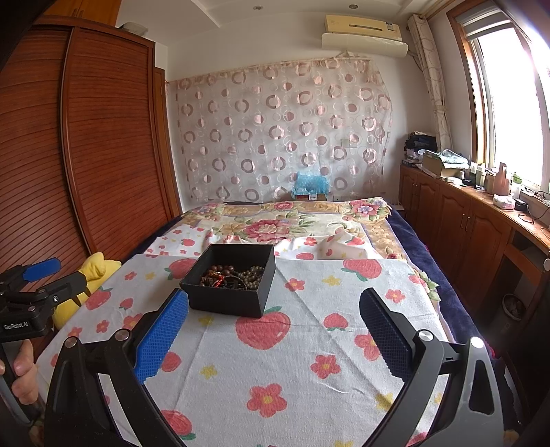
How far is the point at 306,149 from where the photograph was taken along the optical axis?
6.490 feet

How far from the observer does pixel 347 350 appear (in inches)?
8.93

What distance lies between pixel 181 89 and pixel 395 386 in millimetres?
2651

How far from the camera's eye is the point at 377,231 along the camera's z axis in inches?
41.83

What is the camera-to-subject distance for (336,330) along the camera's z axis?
260mm

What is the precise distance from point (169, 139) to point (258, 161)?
108.8cm

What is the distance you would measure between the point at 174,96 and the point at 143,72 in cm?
108.3

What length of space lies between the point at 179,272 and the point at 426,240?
5.859 ft

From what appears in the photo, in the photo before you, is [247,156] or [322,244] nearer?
[322,244]

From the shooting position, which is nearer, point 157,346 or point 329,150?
point 157,346

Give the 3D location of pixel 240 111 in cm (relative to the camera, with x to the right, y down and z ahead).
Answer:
(-33.4, -120.4, 186.0)

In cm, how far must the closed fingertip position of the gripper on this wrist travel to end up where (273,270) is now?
25.5

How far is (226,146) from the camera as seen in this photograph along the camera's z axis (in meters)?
2.036

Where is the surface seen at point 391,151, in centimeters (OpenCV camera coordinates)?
(119.6, -81.7, 181.4)

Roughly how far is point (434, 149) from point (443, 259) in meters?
1.051

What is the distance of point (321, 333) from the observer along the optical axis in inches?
10.24

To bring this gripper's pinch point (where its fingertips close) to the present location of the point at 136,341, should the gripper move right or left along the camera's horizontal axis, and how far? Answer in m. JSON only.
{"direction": "left", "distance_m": 0.053}

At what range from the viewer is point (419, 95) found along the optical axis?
1.467 m

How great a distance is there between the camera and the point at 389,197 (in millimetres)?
2014

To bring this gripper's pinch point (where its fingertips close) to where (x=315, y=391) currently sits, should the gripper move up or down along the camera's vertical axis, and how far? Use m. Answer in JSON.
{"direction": "down", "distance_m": 0.141}

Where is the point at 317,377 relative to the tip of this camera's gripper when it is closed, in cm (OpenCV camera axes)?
(4.9, 13.3, 7.1)

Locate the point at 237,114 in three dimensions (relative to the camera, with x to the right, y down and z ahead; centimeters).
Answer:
(-37.4, -117.9, 187.9)

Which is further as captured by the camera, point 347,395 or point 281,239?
point 281,239

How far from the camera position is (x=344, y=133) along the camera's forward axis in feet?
5.982

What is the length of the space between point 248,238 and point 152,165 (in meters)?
0.811

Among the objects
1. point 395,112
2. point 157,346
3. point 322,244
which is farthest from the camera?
point 395,112

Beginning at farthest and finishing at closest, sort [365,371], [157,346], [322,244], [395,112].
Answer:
1. [395,112]
2. [322,244]
3. [365,371]
4. [157,346]
